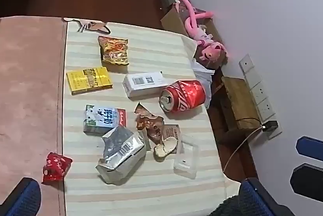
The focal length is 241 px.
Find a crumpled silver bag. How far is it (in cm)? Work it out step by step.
Location: (121, 157)
Edge pixels: (100, 176), (134, 133)
Apparent size = √((134 − 100)² + (176 − 133)²) = 55 px
Real size ≈ 10.7 cm
Distance = focal length × real size / apparent size = 241 × 10.7 / 55 = 46.9 cm
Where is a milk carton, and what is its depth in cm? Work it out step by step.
Location: (103, 119)
Edge pixels: (84, 117), (125, 123)
Apparent size = √((125 − 84)² + (123 − 117)²) = 41 px
Real size ≈ 8.6 cm
Distance = focal length × real size / apparent size = 241 × 8.6 / 41 = 50.6 cm
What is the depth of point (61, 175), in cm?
40.1
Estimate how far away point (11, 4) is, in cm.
115.9
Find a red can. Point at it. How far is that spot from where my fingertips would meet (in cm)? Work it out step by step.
Where the fingertips would meet: pixel (138, 171), depth ≈ 13.1 cm
Red can: pixel (184, 96), depth ≈ 56.0 cm
Forward = object depth − fingertip depth = 56.0 − 13.1 = 42.9 cm
Right of the fingertips ≈ 10.7 cm
Down from the fingertips ≈ -6.3 cm
Distance = √(forward² + right² + down²) = √(42.9² + 10.7² + (-6.3)²) = 44.7 cm
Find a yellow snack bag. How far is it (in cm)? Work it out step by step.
Location: (113, 50)
Edge pixels: (100, 51), (127, 51)
Apparent size = 127 − 100 = 27 px
Real size ≈ 7.0 cm
Distance = focal length × real size / apparent size = 241 × 7.0 / 27 = 62.5 cm
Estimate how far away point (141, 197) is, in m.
0.47
